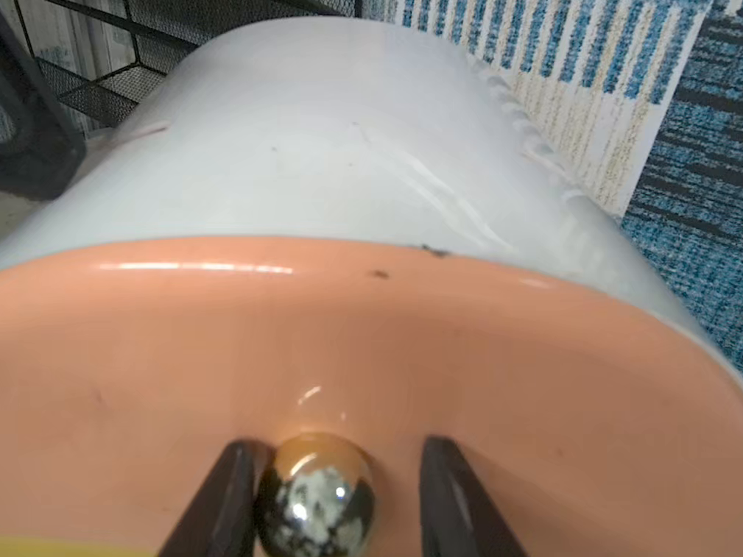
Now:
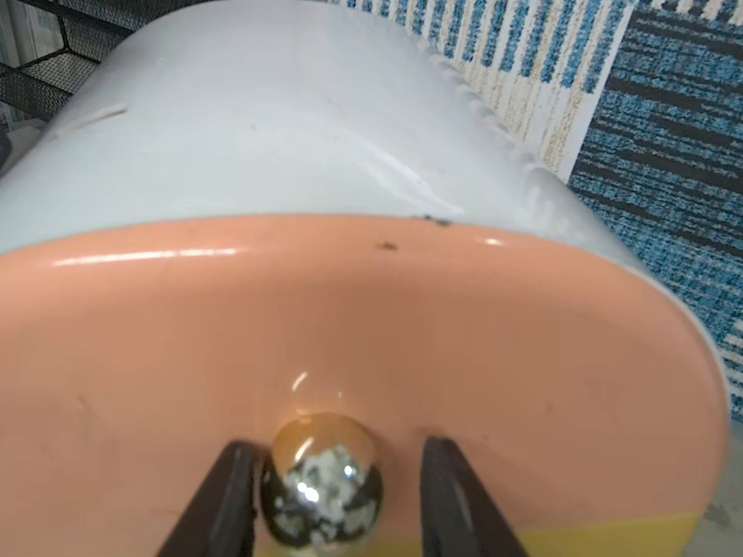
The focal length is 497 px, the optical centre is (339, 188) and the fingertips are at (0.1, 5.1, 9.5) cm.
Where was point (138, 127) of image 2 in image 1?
[176, 144]
